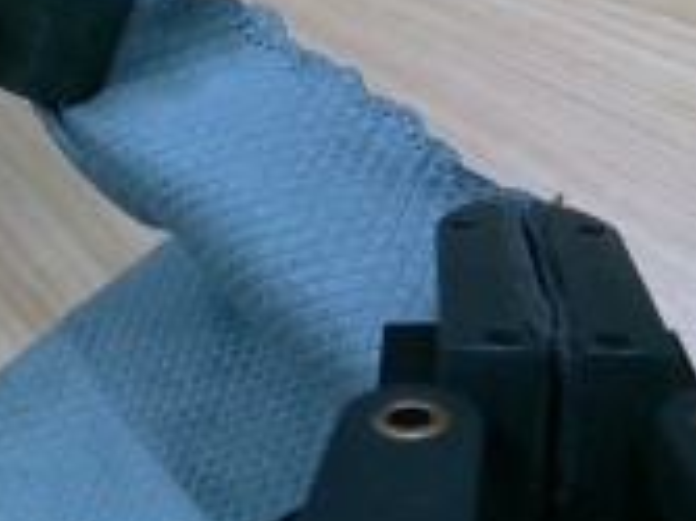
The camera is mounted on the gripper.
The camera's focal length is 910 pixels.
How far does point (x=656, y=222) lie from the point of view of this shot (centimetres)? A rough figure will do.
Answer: 19 cm
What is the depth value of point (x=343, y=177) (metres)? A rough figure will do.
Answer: 0.11 m
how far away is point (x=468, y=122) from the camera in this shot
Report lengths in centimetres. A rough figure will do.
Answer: 22 cm
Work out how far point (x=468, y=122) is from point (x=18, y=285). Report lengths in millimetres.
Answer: 113 mm
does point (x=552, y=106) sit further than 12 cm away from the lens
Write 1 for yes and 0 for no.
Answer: 1
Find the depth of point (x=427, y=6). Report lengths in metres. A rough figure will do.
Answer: 0.25 m
